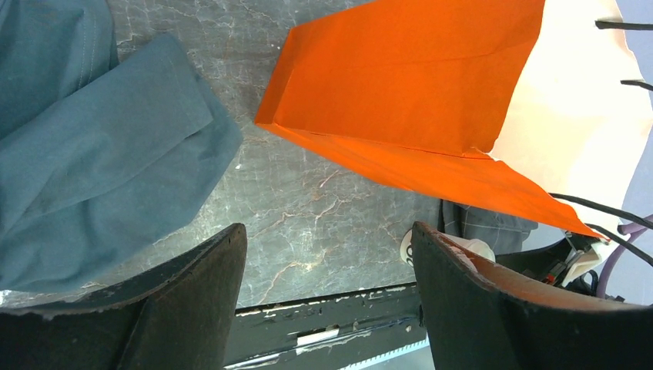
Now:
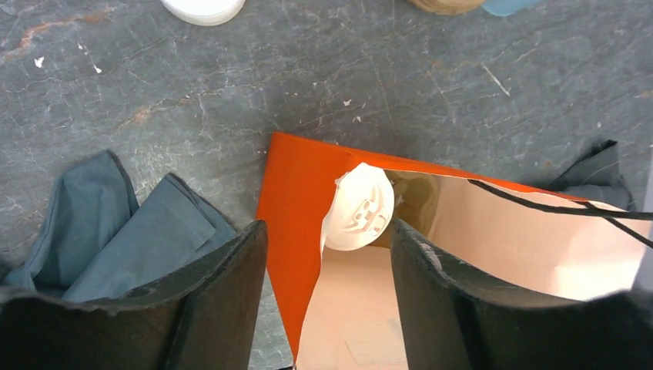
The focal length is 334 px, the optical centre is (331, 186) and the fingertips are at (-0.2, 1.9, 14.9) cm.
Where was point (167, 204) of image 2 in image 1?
[166, 65]
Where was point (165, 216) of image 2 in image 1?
[161, 79]
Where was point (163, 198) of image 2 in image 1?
[163, 55]
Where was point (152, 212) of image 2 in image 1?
[147, 67]
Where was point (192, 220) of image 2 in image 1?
[187, 98]
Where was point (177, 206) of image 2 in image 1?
[176, 73]
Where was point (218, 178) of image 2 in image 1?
[223, 60]
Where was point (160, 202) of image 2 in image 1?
[159, 58]
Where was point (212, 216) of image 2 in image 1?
[212, 101]
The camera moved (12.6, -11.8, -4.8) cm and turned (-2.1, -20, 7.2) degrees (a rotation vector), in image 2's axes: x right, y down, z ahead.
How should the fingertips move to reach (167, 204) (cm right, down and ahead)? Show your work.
In image 1: (166, 65)
Lens distortion: small
Corrected for the turn = (166, 65) rotated by (2.1, 20, -7.2) degrees = (280, 77)
Shift in y = 77 − 204 = -127 px
Pixels from centre = 77 − 186 = -109 px
Depth = (focal length × move down − pixels from centre × move ahead) / shift = (334 × (-11.8) − (-109) × (-4.8)) / (-127) = (-3941.2 − 523.2) / (-127) = -4464.4 / (-127) = 35.2 cm
Right of the camera ≈ -17.4 cm
Down from the camera ≈ 2.0 cm
From the fingertips = (right, down, depth) − fingertips = (-17.4, 2.0, 35.2) − (-0.2, 1.9, 14.9) = (-17.2, 0.1, 20.3) cm
If I closed now, would that point be between the fingertips? no
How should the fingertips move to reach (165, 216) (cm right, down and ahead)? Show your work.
In image 1: (161, 79)
Lens distortion: small
Corrected for the turn = (161, 79) rotated by (2.1, 20, -7.2) degrees = (278, 91)
Shift in y = 91 − 216 = -125 px
Pixels from centre = 91 − 186 = -95 px
Depth = (focal length × move down − pixels from centre × move ahead) / shift = (334 × (-11.8) − (-95) × (-4.8)) / (-125) = (-3941.2 − 456) / (-125) = -4397.2 / (-125) = 35.2 cm
Right of the camera = (x − centre x) × depth / focal length = (165 − 331) × 35.2 / 334 = -17.5 cm
Down from the camera = (y − centre y) × depth / focal length = (216 − 186) × 35.2 / 334 = 3.2 cm
From the fingertips = (right, down, depth) − fingertips = (-17.5, 3.2, 35.2) − (-0.2, 1.9, 14.9) = (-17.3, 1.3, 20.3) cm
If I closed now, would that point be between the fingertips? no
